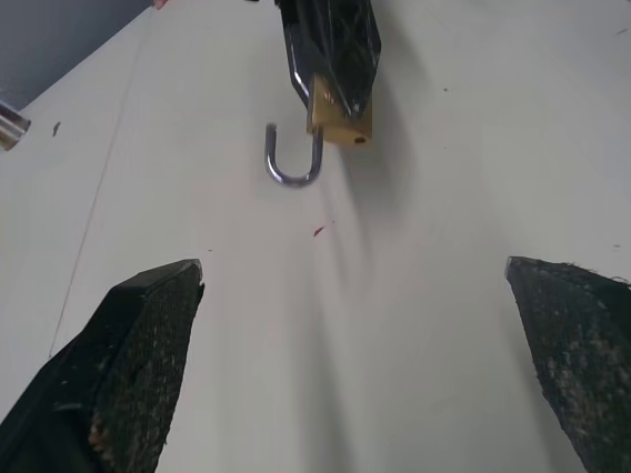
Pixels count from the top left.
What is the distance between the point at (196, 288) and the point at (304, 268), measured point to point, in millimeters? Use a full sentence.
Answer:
The actual distance between the point at (196, 288) and the point at (304, 268) is close to 108 mm.
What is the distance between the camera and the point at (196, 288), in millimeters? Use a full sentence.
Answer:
From the look of it, the point at (196, 288) is 97 mm from the camera.
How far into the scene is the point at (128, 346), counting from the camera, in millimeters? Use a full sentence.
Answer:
Along the camera's viewing axis, the point at (128, 346) is 65 mm out.
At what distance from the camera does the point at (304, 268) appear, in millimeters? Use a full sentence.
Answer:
From where the picture was taken, the point at (304, 268) is about 203 mm away.
